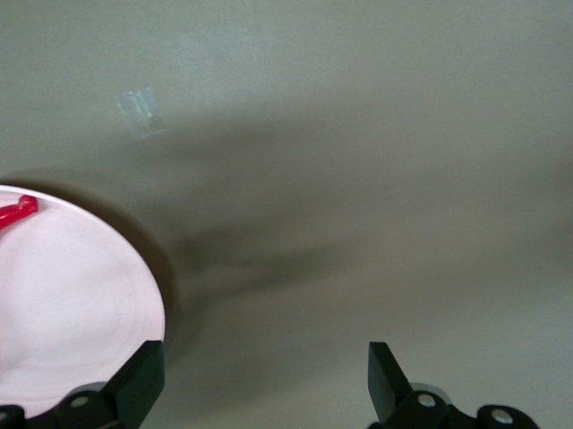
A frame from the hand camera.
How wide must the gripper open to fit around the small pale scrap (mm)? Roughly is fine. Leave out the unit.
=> 24
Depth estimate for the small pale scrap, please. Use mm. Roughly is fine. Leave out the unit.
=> 232
